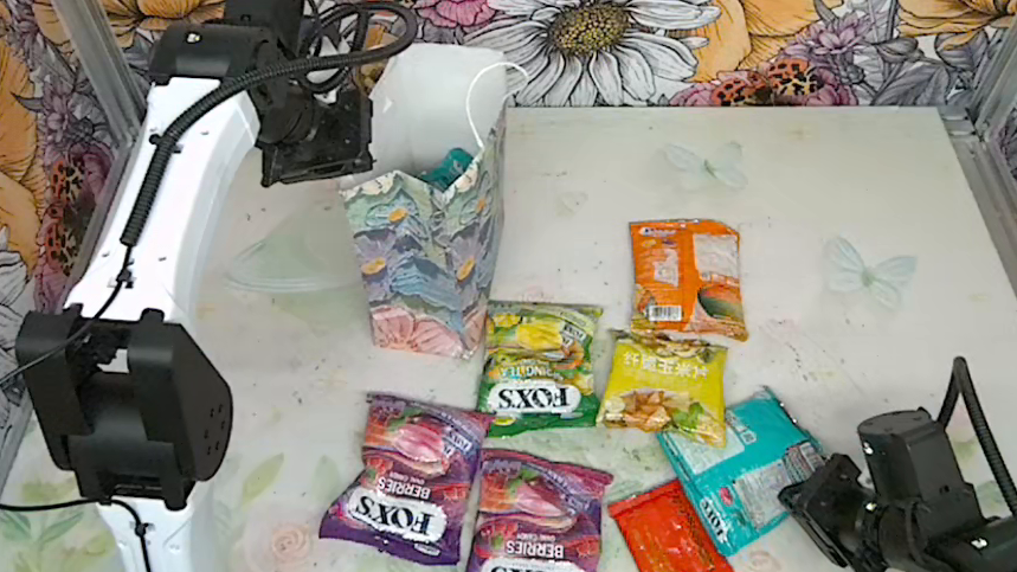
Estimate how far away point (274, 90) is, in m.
0.648
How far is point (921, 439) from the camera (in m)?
0.682
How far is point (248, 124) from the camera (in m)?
0.618
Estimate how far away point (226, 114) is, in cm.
59.4
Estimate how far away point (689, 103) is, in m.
1.283
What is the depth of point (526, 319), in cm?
99.0
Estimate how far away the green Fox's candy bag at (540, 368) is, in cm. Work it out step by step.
Edges: (481, 364), (598, 371)
Physical size: about 12.6 cm
Size in the image = sqrt((598 - 481)^2 + (371 - 364)^2) = 117 px
Focal length: about 900 px
Distance from the camera = focal length * physical size / size in the image = 900 * 12.6 / 117 = 96.9 cm
